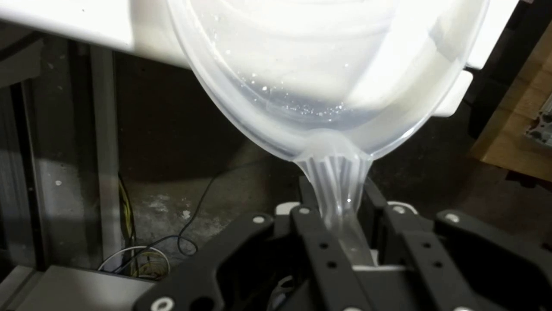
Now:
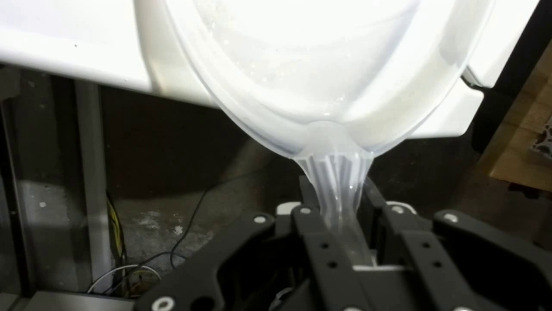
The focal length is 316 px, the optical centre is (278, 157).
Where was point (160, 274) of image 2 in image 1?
[167, 256]
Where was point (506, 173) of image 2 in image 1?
[499, 159]
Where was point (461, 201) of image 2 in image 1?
[467, 199]
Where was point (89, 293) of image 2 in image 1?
[99, 270]
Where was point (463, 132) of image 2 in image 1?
[452, 112]
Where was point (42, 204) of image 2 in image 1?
[58, 183]
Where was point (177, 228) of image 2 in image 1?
[185, 212]
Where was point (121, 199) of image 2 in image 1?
[132, 181]
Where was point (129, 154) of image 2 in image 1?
[141, 138]
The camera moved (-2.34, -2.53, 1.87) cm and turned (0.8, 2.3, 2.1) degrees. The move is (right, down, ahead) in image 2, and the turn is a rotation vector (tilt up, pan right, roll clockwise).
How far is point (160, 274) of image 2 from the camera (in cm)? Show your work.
In image 1: (167, 256)
Lens distortion: small
With the camera's turn undone = (167, 256) rotated by (-0.8, -2.3, -2.1) degrees = (156, 267)
Disparity in y = 267 - 274 = -7 px, too small to triangulate
Depth by eye ~ 144.7 cm
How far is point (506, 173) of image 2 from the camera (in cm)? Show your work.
In image 1: (499, 159)
Lens distortion: small
With the camera's turn undone = (499, 159) rotated by (-0.8, -2.3, -2.1) degrees = (481, 156)
Disparity in x = 481 - 506 = -25 px
Pixels from centre = 481 - 278 = 203 px
Depth = (focal length * move right - pixels from centre * move ahead) / disparity = (316 * (-2.34) - 203 * 1.87) / (-25) = (-739.44 - 379.61) / (-25) = -1119.05 / (-25) = 44.8 cm
